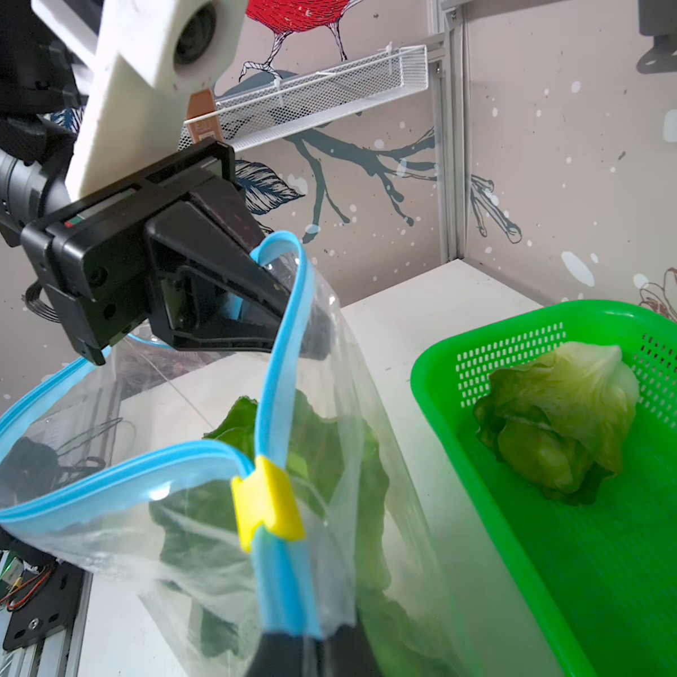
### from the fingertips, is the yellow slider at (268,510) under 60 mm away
yes

